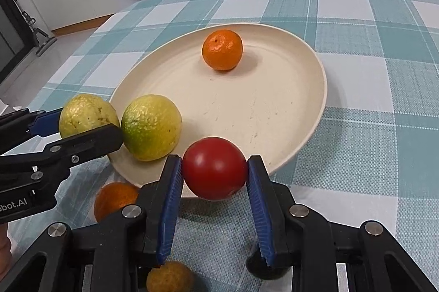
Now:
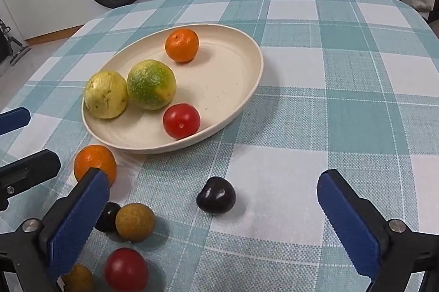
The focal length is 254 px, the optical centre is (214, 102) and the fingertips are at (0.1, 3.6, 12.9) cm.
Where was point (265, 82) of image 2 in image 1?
[324, 100]
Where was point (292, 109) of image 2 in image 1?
[358, 139]
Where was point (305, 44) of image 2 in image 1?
[365, 51]
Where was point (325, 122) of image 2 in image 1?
[396, 158]
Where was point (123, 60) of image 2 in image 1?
[154, 64]
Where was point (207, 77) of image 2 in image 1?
[254, 92]
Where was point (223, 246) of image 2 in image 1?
out of view
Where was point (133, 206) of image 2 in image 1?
[167, 267]
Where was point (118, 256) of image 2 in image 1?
out of view
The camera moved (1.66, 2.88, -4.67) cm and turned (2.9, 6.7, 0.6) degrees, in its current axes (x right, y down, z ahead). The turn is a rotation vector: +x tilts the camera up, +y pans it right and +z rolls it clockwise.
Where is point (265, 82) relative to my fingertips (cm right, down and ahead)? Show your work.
In image 1: (324, 100)
Lens distortion: small
Without the rotation = (324, 100) rotated by (-2.9, -6.7, -0.6) degrees = (290, 112)
Shift in y = 112 - 82 = 30 px
Pixels from centre = 112 - 102 = 10 px
Depth = (focal length · move down - pixels from centre · move ahead) / shift = (254 · 2.88 - 10 · (-4.67)) / 30 = (731.52 - (-46.7)) / 30 = 778.22 / 30 = 25.9 cm
Right of the camera = (x - centre x) · depth / focal length = (265 - 214) · 25.9 / 254 = 5.2 cm
Down from the camera = (y - centre y) · depth / focal length = (82 - 102) · 25.9 / 254 = -2.0 cm
Offset = (right, down, depth) - fingertips = (5.2, -2.0, 25.9) - (0.1, 3.6, 12.9) = (5.1, -5.6, 13.0) cm
Is that point where the fingertips would close? no
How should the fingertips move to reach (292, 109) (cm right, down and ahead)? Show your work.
In image 1: (358, 139)
Lens distortion: too large to triangulate
Depth by eye ≈ 22.1 cm
Right of the camera ≈ 7.1 cm
Down from the camera ≈ 0.6 cm
Offset = (right, down, depth) - fingertips = (7.1, 0.6, 22.1) - (0.1, 3.6, 12.9) = (7.0, -3.0, 9.2) cm
Is that point where the fingertips would close? no
